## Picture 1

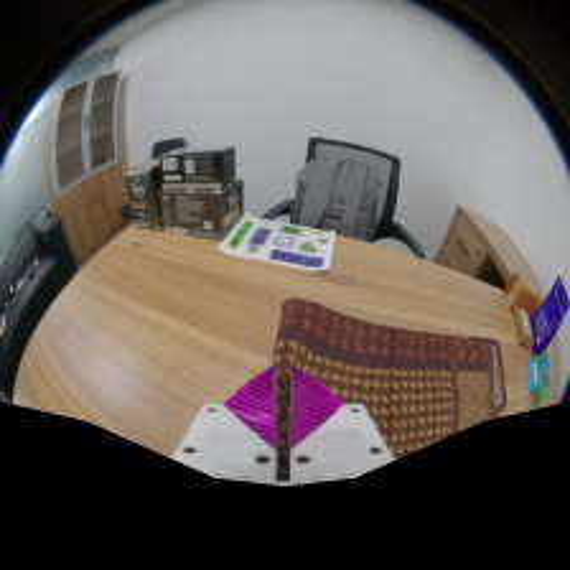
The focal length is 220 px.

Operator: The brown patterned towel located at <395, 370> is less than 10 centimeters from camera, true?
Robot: No.
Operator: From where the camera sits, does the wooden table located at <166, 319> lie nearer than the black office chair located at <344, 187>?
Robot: Yes.
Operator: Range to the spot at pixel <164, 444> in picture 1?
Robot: 14.9 centimeters.
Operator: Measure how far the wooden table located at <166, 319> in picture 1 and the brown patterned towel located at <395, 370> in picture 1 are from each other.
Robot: 29.0 centimeters.
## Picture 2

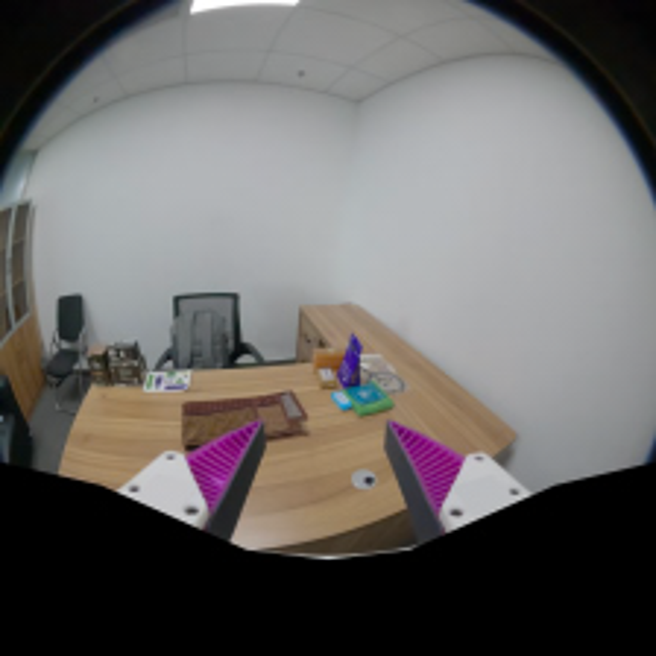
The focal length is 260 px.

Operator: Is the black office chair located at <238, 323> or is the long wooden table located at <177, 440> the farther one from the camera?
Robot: The black office chair.
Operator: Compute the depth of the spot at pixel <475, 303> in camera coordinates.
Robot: 104.5 centimeters.
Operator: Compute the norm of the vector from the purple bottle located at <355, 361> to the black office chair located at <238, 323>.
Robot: 85.4 centimeters.
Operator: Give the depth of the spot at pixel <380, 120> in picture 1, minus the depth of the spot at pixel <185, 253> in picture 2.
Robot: -66.2 centimeters.
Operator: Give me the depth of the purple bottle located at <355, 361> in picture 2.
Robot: 91.0 centimeters.
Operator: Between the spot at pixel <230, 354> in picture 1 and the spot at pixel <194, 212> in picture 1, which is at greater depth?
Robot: The spot at pixel <194, 212> in picture 1.
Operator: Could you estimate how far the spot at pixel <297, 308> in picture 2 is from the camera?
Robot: 222.8 centimeters.
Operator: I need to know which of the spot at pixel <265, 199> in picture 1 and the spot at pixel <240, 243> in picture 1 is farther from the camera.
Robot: The spot at pixel <265, 199> in picture 1.
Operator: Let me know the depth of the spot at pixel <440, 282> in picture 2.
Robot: 123.8 centimeters.
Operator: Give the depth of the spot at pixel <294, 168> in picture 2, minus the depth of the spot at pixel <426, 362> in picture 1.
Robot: 153.9 centimeters.
